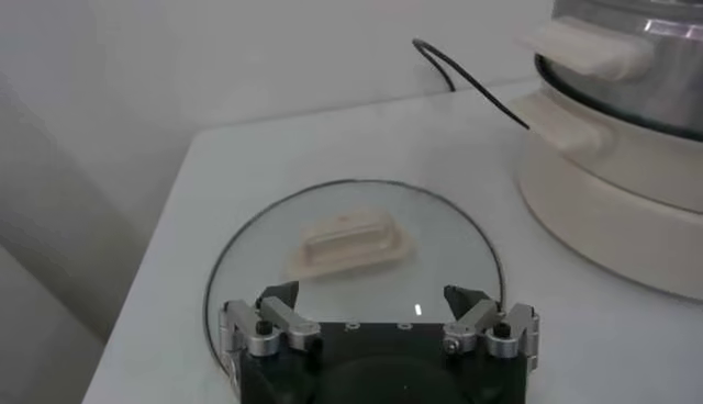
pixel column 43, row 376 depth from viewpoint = 21 in
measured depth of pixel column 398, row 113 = 23 in
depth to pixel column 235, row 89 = 22 in
